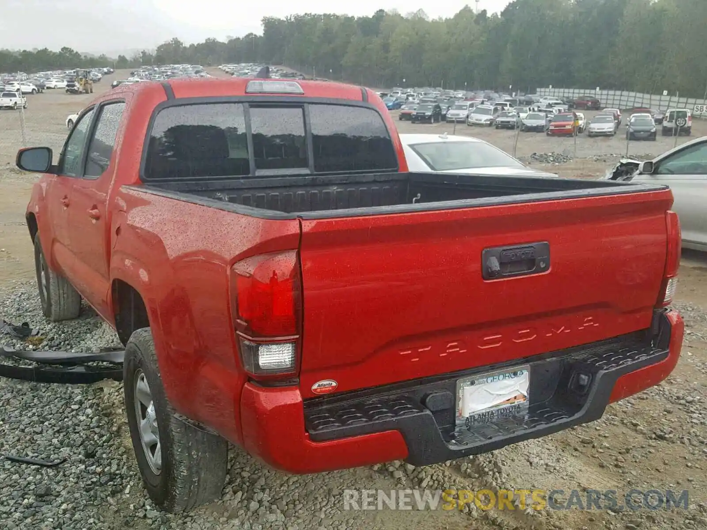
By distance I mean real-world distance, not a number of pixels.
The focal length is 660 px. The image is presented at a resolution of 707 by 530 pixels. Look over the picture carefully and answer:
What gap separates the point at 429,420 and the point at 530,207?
93cm

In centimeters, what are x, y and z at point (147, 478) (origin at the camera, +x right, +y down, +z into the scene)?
(-100, 104, 323)

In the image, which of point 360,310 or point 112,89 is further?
point 112,89

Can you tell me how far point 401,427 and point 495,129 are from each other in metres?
41.5

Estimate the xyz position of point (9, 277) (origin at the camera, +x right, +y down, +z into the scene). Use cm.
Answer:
(-405, 14, 781)

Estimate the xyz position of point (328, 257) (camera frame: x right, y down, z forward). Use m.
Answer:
(-0.09, -0.03, 2.31)

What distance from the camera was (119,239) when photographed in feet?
11.3

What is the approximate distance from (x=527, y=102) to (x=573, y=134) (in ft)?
108

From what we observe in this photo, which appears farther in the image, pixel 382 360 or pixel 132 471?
pixel 132 471

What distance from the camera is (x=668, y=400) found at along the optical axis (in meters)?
4.49

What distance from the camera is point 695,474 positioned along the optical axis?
356cm

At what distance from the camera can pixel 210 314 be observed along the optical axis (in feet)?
8.21

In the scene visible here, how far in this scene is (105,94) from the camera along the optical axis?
4.41m

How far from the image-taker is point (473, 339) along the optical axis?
2.69 metres

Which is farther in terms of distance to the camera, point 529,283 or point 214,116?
point 214,116

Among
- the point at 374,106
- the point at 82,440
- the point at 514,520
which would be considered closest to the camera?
the point at 514,520

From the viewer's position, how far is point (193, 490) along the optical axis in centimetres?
299

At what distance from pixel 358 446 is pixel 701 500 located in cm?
199

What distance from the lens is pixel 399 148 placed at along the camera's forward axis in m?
4.72

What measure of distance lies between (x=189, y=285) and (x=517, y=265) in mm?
1312

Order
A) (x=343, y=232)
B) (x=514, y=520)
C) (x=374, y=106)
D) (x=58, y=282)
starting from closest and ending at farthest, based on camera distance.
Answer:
(x=343, y=232) < (x=514, y=520) < (x=374, y=106) < (x=58, y=282)

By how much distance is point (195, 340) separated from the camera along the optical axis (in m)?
2.63

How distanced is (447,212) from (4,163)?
73.2 feet
